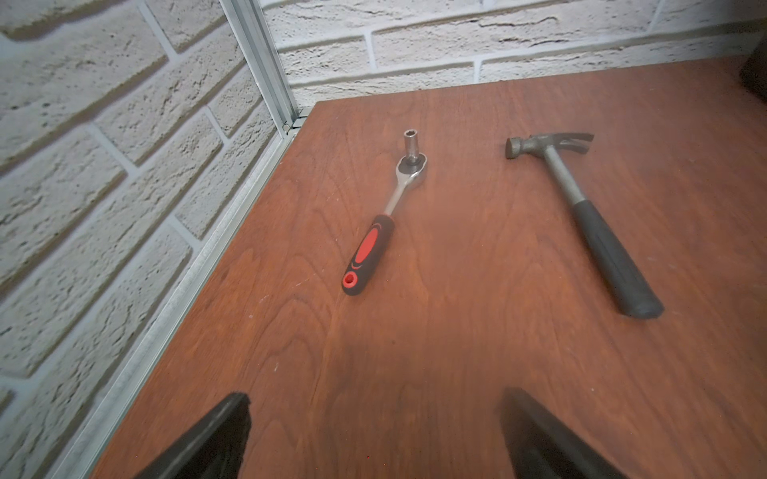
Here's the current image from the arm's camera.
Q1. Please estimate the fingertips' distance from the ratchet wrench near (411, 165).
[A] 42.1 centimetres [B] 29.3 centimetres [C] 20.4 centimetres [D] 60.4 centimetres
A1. [C]

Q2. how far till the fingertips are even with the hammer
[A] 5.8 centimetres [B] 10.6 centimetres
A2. [A]

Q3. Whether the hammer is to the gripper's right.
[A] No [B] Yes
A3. [B]

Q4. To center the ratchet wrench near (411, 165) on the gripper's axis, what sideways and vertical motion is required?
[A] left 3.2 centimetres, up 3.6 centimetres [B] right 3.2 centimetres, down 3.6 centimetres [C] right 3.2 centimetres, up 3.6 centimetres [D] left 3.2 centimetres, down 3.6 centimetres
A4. [C]

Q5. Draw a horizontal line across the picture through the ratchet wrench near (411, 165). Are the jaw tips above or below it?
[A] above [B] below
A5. [B]

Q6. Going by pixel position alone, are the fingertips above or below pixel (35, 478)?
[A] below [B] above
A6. [B]

